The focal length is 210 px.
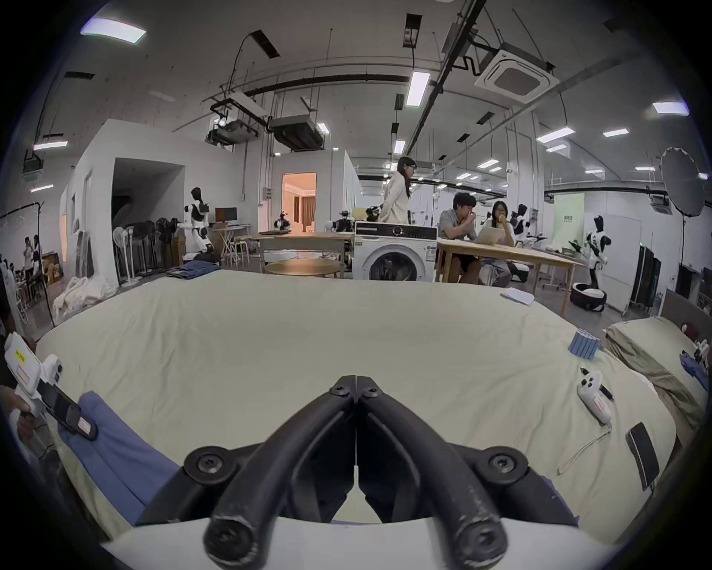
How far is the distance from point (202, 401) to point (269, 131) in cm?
667.6

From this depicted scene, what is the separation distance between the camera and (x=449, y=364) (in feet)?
1.280

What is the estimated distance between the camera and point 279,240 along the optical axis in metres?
1.556

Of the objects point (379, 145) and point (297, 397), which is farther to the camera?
point (379, 145)

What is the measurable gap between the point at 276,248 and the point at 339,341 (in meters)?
1.358

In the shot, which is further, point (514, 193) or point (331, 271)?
point (514, 193)

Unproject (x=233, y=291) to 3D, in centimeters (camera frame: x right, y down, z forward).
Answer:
(-49.1, 2.4, 75.8)

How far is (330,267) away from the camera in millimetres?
1870

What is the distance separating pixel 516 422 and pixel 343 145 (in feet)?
32.013

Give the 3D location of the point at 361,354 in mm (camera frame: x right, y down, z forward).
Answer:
(11, 147, 428)

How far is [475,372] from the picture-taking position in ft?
1.185

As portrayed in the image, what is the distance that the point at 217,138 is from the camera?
4.054 meters

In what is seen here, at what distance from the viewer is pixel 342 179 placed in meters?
5.831

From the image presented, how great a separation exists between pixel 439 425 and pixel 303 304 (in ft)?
1.768

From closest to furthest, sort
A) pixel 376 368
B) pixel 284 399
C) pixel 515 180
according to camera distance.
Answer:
pixel 284 399 → pixel 376 368 → pixel 515 180

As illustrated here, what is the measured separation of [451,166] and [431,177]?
107.1 cm

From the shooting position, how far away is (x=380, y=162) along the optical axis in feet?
26.143

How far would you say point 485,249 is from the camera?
1369mm

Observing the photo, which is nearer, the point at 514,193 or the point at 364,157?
the point at 514,193

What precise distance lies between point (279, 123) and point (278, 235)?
15.044 feet

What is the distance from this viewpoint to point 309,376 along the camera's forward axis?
0.352m

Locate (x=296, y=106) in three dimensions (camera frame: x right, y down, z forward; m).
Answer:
(-2.055, -6.164, 5.390)

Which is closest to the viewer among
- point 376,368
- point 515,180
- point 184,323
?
point 376,368
